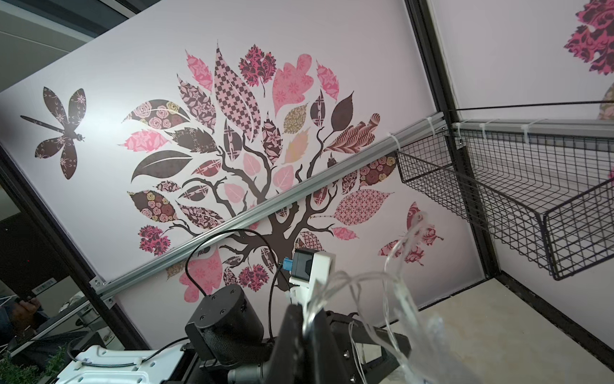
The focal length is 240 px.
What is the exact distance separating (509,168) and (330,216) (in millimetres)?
412

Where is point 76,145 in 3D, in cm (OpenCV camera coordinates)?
(-56.1, -10.6, 57.3)

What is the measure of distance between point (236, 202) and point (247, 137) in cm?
16.3

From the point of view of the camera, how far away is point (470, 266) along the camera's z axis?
73.6 centimetres

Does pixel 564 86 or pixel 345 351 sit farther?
pixel 564 86

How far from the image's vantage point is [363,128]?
23.80 inches

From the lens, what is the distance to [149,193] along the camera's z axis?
616 millimetres

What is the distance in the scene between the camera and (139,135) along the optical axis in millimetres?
576

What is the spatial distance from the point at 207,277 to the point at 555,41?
845mm

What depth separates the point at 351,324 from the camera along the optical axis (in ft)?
0.872

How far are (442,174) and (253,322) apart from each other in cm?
56.5

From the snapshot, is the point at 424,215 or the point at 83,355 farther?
the point at 424,215

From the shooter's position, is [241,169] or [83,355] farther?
[241,169]

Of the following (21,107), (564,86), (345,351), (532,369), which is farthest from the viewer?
(21,107)

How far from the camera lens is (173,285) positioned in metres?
0.691

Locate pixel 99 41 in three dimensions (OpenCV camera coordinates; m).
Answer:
(-0.465, -0.314, 0.517)

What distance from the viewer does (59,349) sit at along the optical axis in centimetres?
66.4

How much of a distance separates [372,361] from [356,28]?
0.593 meters

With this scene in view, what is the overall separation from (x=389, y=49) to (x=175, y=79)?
1.671 ft

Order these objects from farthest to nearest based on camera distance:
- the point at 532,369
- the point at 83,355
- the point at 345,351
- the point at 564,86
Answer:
the point at 532,369 → the point at 83,355 → the point at 564,86 → the point at 345,351

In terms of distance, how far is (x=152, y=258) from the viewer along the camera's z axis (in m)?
0.664

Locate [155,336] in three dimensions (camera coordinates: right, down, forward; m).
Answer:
(-0.454, 0.401, 0.731)

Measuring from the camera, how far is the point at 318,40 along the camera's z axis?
1.782ft
